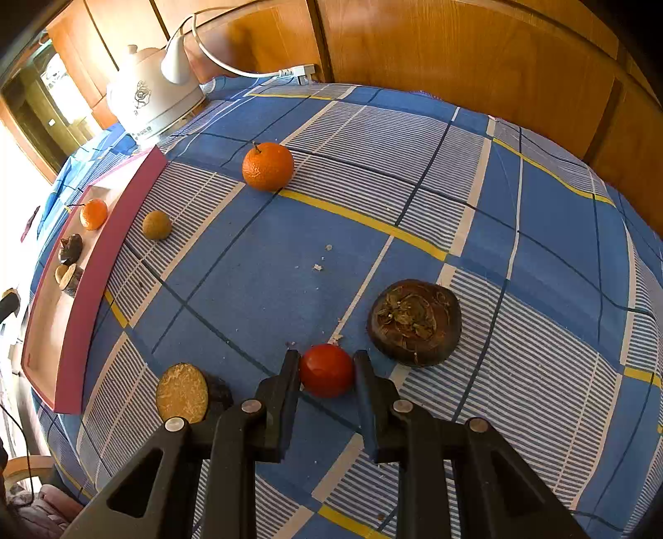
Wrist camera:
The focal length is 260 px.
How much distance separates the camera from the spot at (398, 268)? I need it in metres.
About 0.14 m.
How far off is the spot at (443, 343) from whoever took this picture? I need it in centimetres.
The spot at (443, 343) sits about 10 cm away.
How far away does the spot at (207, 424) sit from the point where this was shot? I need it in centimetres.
I'd say 7 cm.
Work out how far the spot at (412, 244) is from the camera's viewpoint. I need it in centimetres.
I'd estimate 15 cm.
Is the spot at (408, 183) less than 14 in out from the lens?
Yes.
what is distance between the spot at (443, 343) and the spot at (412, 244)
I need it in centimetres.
About 7 cm apart.
